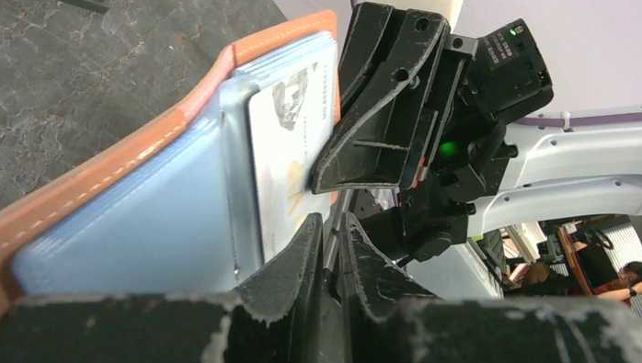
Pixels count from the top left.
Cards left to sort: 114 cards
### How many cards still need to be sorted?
There are 114 cards left to sort.

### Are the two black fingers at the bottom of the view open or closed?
Nearly closed

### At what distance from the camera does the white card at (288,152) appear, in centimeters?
15.2

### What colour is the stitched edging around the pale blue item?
The stitched edging is orange-brown.

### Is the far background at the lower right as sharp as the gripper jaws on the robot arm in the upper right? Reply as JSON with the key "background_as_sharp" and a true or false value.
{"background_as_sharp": false}

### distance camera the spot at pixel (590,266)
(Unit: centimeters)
290.2

